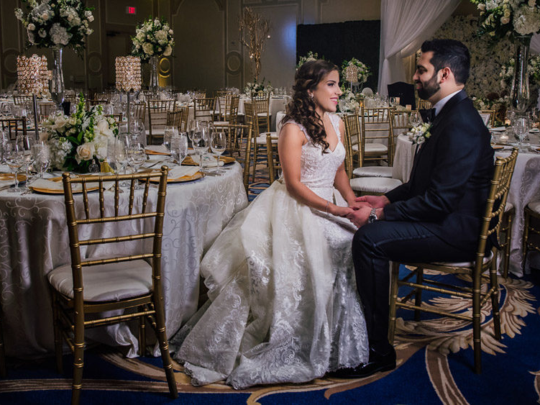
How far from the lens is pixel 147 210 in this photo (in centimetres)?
268

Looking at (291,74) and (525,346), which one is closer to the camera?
(525,346)

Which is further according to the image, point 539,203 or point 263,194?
point 539,203

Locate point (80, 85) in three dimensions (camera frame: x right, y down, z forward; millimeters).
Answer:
(-4533, -2807, 13727)

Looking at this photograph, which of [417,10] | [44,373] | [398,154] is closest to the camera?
[44,373]

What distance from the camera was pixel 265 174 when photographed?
7.72m

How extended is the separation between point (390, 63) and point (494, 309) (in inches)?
321

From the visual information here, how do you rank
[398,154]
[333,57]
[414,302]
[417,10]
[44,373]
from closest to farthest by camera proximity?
[44,373] → [414,302] → [398,154] → [417,10] → [333,57]

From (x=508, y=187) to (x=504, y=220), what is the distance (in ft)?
4.16

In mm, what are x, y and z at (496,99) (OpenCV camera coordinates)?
(2021, -919, 5249)

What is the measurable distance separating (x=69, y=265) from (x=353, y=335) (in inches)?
52.3

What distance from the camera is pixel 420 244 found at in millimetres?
2646

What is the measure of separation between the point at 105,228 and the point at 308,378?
115 centimetres

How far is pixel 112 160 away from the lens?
121 inches

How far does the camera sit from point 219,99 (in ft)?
33.5

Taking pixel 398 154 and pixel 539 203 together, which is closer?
pixel 539 203

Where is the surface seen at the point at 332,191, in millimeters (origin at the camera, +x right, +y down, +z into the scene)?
(330, -57, 3082)

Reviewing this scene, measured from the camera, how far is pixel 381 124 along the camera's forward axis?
7346 millimetres

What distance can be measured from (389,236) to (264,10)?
1228cm

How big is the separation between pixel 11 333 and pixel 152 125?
5.73 metres

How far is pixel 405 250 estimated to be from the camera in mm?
2652

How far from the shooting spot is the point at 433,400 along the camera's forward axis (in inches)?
98.1

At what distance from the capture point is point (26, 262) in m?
2.59
